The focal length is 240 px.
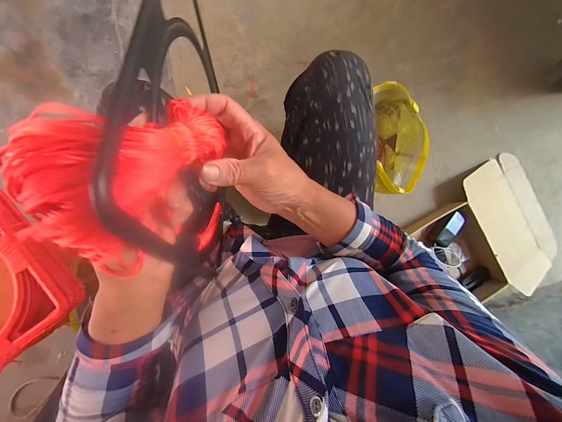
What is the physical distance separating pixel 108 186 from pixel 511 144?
117.4 cm

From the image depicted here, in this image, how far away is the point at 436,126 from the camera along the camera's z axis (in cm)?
86.2

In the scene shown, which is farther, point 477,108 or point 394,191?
point 477,108

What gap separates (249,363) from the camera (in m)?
0.234

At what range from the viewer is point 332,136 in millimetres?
413

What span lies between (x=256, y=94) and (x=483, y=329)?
32.17 inches

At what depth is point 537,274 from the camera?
2.647ft

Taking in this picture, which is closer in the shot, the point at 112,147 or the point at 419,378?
the point at 112,147

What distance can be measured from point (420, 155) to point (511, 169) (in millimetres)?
447

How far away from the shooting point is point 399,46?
826mm

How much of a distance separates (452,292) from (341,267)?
0.121m

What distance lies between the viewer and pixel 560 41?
0.793m

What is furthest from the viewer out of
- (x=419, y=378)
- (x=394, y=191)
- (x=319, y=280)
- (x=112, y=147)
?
(x=394, y=191)

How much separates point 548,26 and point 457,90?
39.1 centimetres

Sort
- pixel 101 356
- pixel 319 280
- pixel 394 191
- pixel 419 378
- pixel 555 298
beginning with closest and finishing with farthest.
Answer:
pixel 419 378
pixel 101 356
pixel 319 280
pixel 394 191
pixel 555 298

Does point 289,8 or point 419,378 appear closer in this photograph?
point 419,378

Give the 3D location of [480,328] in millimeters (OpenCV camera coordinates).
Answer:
(185, 109, 223)

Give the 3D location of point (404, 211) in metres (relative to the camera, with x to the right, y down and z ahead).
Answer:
(0.441, 0.000, 0.859)

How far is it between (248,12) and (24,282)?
0.968 m

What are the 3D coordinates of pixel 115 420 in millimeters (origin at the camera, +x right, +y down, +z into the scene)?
(-169, 213, 245)

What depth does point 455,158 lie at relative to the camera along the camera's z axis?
2.725 feet

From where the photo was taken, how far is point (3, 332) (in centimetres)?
49.1

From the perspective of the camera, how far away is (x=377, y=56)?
0.863 metres
